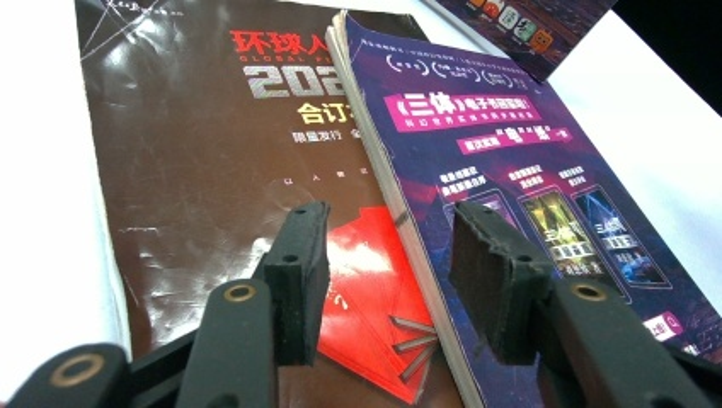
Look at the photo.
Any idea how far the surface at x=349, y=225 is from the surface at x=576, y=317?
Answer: Around 10.7 centimetres.
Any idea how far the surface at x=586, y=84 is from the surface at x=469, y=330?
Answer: Around 29.8 centimetres.
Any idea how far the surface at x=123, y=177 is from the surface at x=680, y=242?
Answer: Around 32.9 centimetres.
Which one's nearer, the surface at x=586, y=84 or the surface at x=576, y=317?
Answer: The surface at x=576, y=317 is nearer the lens.
